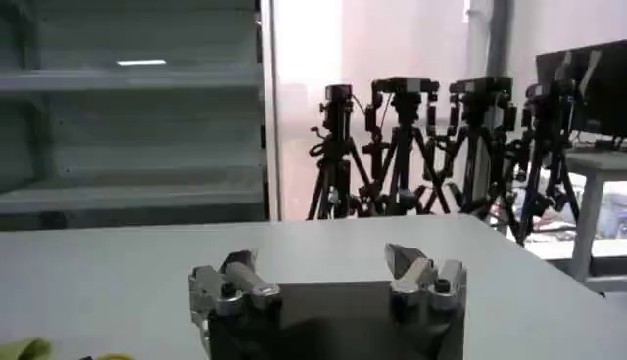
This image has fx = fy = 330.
Input: What distance is the point at <284, 98> from the camera at?
Output: 1.46m
Input: What distance is the point at <568, 70> from the camera at?
Output: 1.38m
Input: What distance is the point at <144, 271> from the camera at?
Output: 0.43m
Input: What distance is the point at <277, 112> from the camera at?
Output: 1.45m
Input: What distance is the point at <430, 137> from the camera at?
Output: 1.29m
Input: What distance is the point at <456, 105> from the camera at?
Output: 1.35m
Input: please estimate depth for the point at <52, 204>
Output: 1.00m
Input: Between the point at <456, 105> and the point at <52, 204>, what's the distance?
Output: 1.50m
